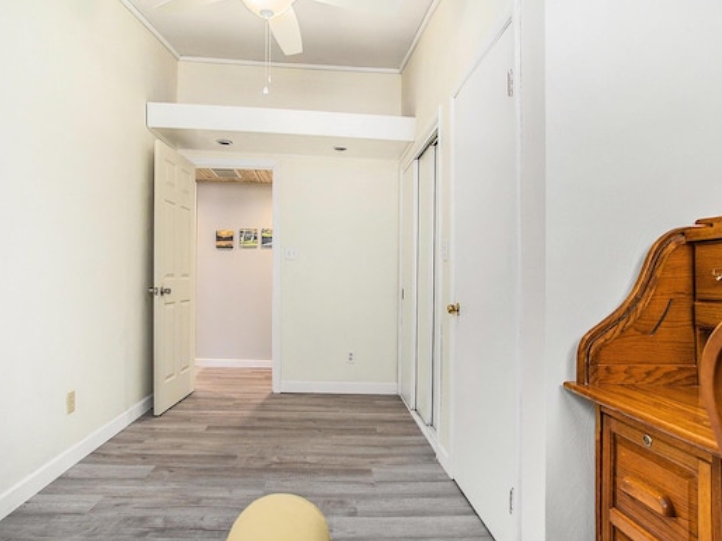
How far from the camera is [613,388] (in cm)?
122

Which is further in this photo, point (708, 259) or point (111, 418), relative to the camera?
point (111, 418)

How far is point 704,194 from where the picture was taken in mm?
1360

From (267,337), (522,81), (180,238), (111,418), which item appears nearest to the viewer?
(522,81)

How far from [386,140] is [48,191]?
89.0 inches

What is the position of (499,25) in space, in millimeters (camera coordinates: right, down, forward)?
(516, -913, 1682)

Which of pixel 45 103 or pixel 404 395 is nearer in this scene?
pixel 45 103

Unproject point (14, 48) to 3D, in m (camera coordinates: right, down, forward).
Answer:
(-1.51, -0.97, 1.89)

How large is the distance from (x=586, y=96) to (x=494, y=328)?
86 cm

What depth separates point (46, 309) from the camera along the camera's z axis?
2.10m

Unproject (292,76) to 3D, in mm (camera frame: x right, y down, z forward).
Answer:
(-607, -1704, 3886)

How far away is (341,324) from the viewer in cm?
399

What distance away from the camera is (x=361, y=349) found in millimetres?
3989

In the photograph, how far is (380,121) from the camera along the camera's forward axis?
3.40 m

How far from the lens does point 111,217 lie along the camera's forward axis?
8.92 feet

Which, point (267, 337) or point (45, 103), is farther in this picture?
point (267, 337)

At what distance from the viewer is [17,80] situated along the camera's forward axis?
1906mm

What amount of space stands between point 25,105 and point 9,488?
169cm

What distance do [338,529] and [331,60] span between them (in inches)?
137

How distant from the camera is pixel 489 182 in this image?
5.86 feet

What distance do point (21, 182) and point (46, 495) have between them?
1.43m

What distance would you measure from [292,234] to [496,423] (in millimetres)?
2658

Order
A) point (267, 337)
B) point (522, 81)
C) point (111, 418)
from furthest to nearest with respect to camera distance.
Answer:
point (267, 337) > point (111, 418) > point (522, 81)
